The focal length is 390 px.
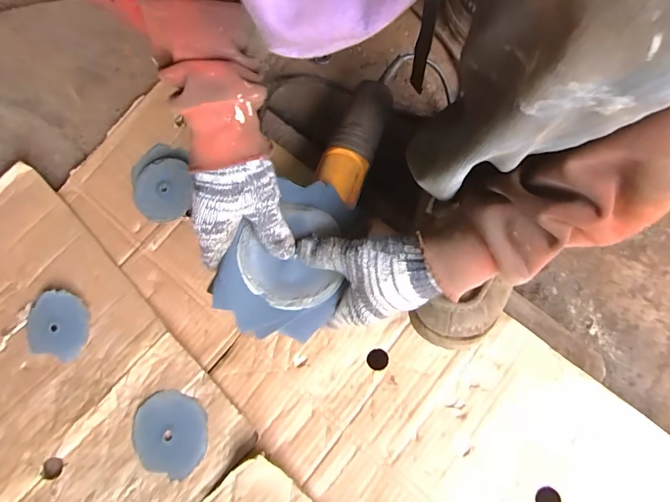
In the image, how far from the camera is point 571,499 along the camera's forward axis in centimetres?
39.0

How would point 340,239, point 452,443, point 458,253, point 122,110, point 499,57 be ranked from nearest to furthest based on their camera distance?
1. point 499,57
2. point 458,253
3. point 340,239
4. point 452,443
5. point 122,110

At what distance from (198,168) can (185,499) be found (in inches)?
14.00

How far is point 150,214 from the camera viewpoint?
50.4 cm

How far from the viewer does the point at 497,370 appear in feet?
1.41

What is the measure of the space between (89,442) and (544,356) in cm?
52.4

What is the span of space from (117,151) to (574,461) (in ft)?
2.18

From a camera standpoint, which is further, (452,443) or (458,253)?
(452,443)

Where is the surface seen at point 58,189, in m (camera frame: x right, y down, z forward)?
(-0.377, -0.085, 0.527)

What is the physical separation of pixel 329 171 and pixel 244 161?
0.414 ft

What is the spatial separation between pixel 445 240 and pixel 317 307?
13.5cm

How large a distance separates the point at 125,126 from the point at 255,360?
0.37 m

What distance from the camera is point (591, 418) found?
412 millimetres

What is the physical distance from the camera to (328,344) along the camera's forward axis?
45.2 centimetres

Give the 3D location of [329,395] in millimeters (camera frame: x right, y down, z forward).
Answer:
(-6, 166, 442)

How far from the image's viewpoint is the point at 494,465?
1.341 feet

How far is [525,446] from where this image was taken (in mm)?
409

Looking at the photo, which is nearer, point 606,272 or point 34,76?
point 606,272

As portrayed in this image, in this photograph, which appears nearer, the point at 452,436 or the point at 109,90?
the point at 452,436

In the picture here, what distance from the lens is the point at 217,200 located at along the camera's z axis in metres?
0.34

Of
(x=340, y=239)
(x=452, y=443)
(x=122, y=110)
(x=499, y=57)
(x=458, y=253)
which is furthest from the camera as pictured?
(x=122, y=110)

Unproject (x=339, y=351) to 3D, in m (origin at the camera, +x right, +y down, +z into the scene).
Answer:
(0.006, 0.117, 0.450)

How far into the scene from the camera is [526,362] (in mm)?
430
